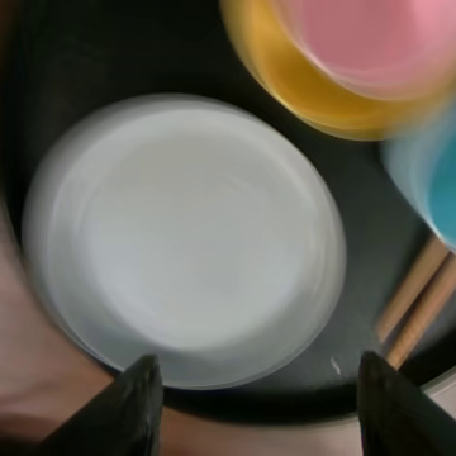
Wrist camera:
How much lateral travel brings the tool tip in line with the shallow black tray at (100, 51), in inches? I'd say 3.6 in left.
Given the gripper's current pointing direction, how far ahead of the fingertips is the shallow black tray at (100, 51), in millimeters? About 181 mm, forward only.
